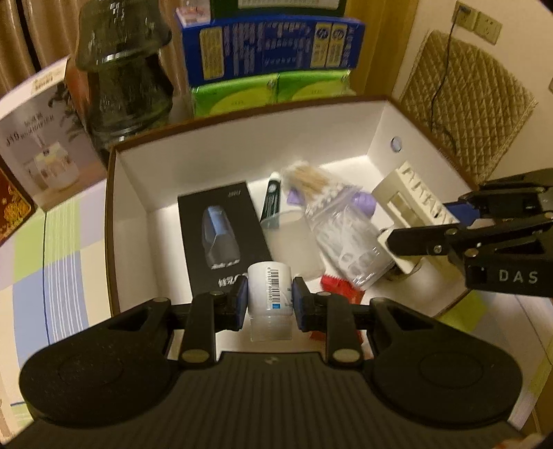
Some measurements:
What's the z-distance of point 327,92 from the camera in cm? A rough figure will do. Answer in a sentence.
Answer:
The camera is separated from point 327,92 by 39 cm.
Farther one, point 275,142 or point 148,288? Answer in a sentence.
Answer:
Of point 275,142 and point 148,288, the one farther from the camera is point 275,142.
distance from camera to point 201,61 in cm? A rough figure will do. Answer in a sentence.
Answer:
Looking through the camera, point 201,61 is about 28 cm away.
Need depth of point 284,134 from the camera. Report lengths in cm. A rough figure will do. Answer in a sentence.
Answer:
Measured from the camera, point 284,134 is 29 cm away.
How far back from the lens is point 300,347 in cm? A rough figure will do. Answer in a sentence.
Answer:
Looking through the camera, point 300,347 is about 22 cm away.
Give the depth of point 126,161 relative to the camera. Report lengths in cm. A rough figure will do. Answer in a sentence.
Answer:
Relative to the camera, point 126,161 sits at a depth of 23 cm.
